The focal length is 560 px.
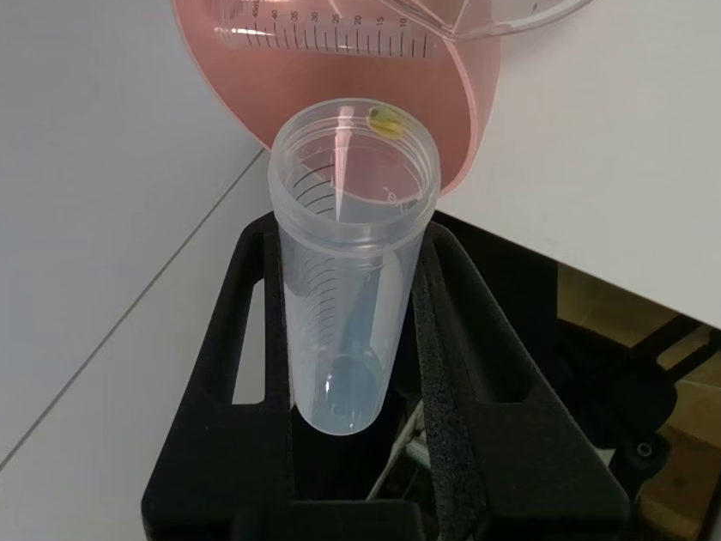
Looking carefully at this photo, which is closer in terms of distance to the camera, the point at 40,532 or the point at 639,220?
the point at 639,220

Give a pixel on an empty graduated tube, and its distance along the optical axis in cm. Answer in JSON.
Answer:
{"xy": [317, 27], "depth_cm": 23.9}

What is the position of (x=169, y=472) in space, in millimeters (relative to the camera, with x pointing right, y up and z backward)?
(-24, -26, -69)

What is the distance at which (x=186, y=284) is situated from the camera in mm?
455

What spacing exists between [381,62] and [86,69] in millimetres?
161

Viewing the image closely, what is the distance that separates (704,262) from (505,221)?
110mm

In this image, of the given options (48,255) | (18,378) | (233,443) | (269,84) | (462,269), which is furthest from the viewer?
(18,378)

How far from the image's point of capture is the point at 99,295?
0.371 m

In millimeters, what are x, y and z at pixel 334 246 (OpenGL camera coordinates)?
(-5, 5, -107)

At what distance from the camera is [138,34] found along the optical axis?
0.998 ft

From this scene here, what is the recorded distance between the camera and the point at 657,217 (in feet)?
0.985

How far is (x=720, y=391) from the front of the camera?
185.4 cm

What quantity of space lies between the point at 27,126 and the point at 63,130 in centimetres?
2.1

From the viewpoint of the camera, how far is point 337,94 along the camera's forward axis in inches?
11.77

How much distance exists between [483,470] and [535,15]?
96 mm

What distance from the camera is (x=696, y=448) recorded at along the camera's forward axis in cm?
213.7

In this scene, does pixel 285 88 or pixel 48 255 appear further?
pixel 48 255

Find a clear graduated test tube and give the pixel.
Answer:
(350, 273)

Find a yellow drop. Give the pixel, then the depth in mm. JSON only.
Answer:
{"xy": [386, 122], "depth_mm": 115}

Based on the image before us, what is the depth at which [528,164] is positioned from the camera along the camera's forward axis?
1.038 feet
